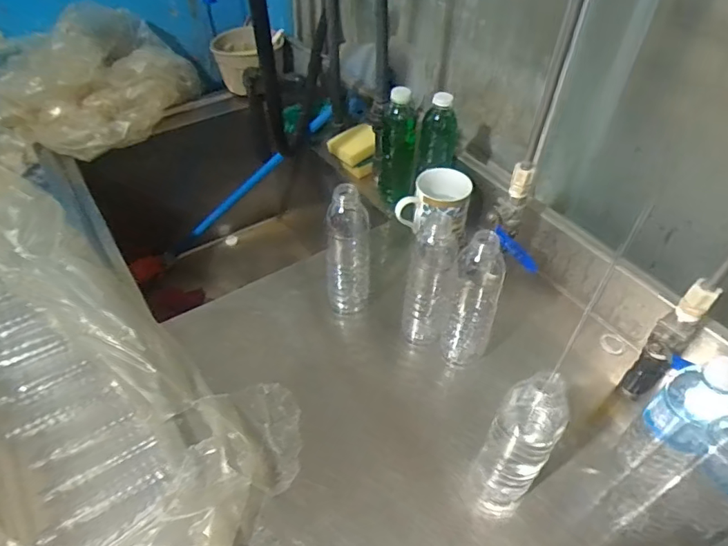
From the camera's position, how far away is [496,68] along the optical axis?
35.06 inches

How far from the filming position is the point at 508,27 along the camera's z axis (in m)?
0.833

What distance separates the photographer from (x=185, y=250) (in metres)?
1.303

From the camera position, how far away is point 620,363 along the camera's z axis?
2.269 feet

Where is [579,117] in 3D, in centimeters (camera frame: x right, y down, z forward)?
(32.2, -23.3, 74.3)

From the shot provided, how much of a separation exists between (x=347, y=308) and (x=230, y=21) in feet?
2.652

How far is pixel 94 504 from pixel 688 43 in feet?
3.829

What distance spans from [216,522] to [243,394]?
0.175 metres

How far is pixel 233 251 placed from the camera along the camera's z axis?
1.314 meters

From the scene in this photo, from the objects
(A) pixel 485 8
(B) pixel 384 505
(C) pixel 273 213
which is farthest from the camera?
(C) pixel 273 213

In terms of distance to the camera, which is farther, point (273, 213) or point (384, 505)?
point (273, 213)

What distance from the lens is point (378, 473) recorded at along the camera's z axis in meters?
0.593

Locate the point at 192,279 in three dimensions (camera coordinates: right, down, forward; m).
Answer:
(-0.421, 0.016, 1.218)

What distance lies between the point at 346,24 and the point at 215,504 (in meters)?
1.070

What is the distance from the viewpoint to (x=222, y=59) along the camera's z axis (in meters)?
1.061

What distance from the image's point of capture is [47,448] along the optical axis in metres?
0.819

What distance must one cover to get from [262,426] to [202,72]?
97.9 centimetres

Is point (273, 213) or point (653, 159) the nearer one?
point (653, 159)

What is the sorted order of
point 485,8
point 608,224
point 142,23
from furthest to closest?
point 142,23
point 485,8
point 608,224

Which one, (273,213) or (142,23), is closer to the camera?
(142,23)

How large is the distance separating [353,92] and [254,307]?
50.2 cm

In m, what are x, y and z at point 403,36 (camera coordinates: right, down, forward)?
(0.083, -0.504, 1.058)

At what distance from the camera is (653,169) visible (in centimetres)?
68.8
